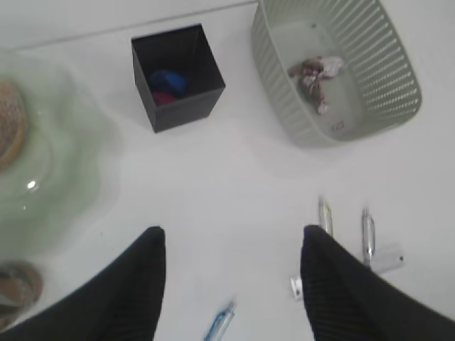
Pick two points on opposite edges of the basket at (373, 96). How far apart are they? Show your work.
Real span ≈ 16.6 cm
Edge pixels: (264, 87), (397, 37)
Span in the image = √((397 − 264)² + (87 − 37)²) = 142 px
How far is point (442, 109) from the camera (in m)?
0.52
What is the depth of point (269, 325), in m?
0.41
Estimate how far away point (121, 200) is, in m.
0.40
